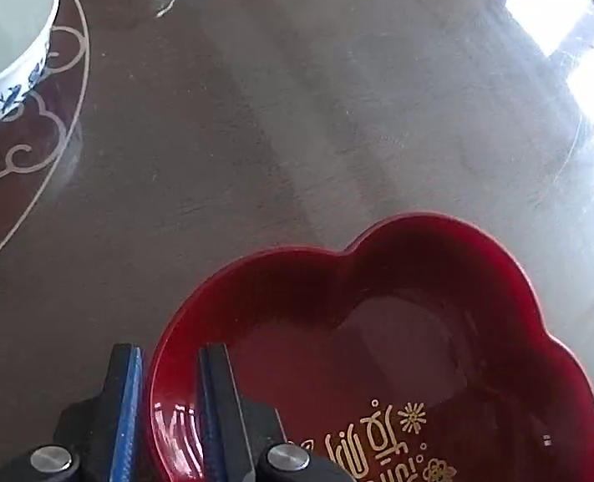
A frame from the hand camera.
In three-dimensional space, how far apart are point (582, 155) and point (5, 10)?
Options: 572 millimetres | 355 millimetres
355 millimetres

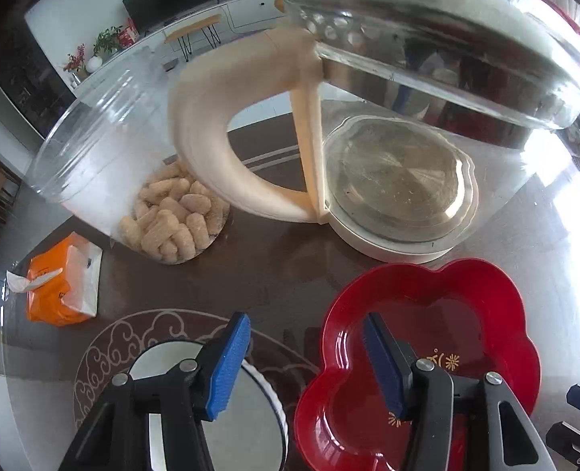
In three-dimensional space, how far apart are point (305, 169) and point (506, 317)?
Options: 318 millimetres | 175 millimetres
175 millimetres

